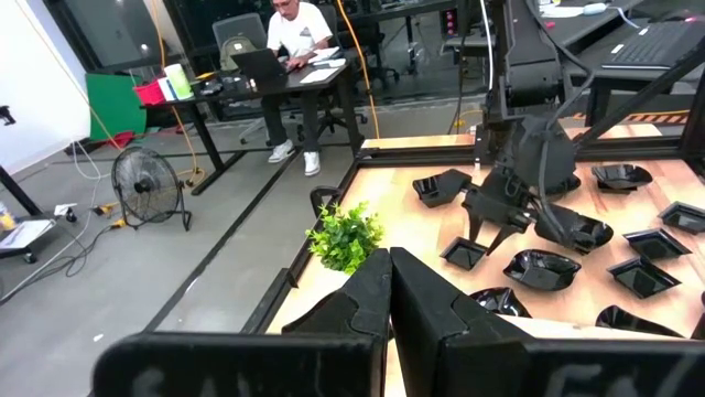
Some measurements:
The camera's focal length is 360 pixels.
To be level with the plant, the gripper must still advance 15.7 inches.
The arm's lateral step to align the jaws with the plant is 0.9 inches left.
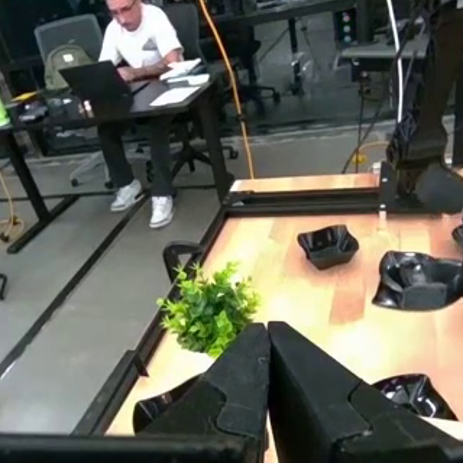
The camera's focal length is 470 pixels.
To be level with the plant, the gripper must still advance 15.7 inches.
The arm's lateral step to align the jaws with the plant is 0.9 inches left.
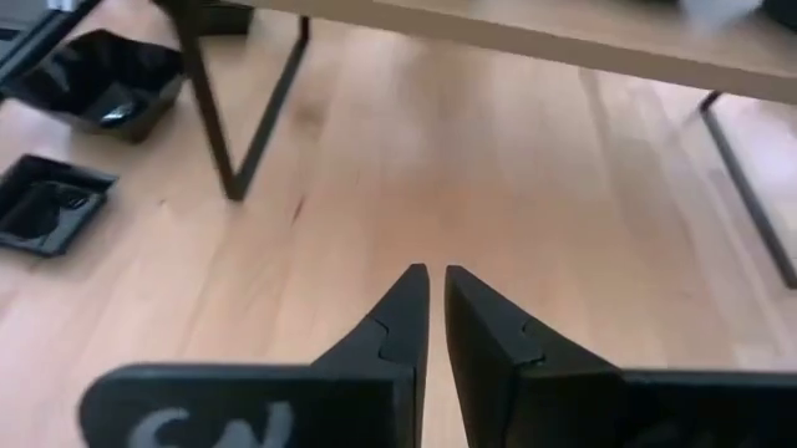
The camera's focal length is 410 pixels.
To be level with the square mini plate at (54, 197), the gripper must still advance 5.6 inches.
The arm's lateral step to align the jaws with the square mini plate at (54, 197) is 8.7 inches left.
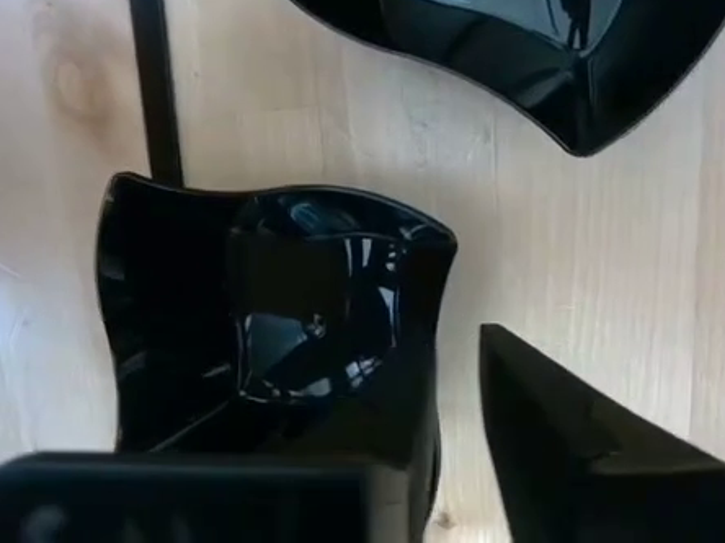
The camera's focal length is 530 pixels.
To be level with the glossy black wavy-rimmed mini plate at (578, 31), the gripper must still advance 0.5 inches.
The arm's lateral step to align the jaws with the glossy black wavy-rimmed mini plate at (578, 31) is 1.0 inches right.
